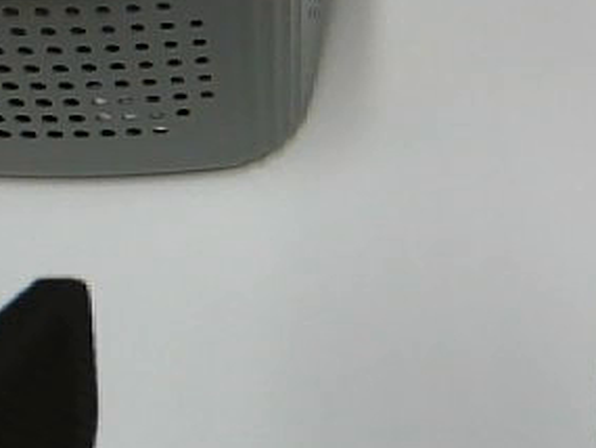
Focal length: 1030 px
Is pixel x=528, y=47 at a shallower depth than pixel x=335, y=304? Write 1 for yes and 0 for no.
Answer: 0
What's the distance from my viewpoint to the grey perforated basket at x=63, y=40, in centimetres?
Answer: Around 37 cm.
Tell me how far it is between the grey perforated basket at x=63, y=40 and pixel x=335, y=32. Report lengths in centimetres.
Answer: Around 17 cm.
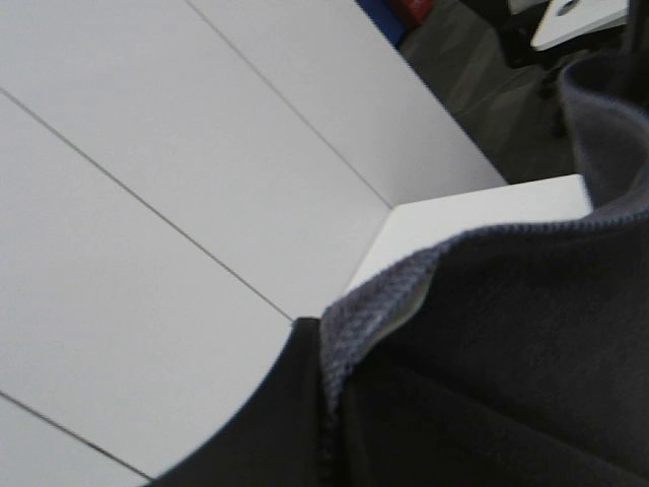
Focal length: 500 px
Is pixel x=33, y=61 at a shallower depth than pixel x=387, y=403? Write 1 for yes and 0 for no.
Answer: 0
What's the distance from my viewpoint to pixel x=229, y=112, in centimetres?
Answer: Around 111 cm.
Tell me how far it is between pixel x=229, y=112 and pixel x=58, y=375. Report lengths in centimetres.
Answer: Around 61 cm.
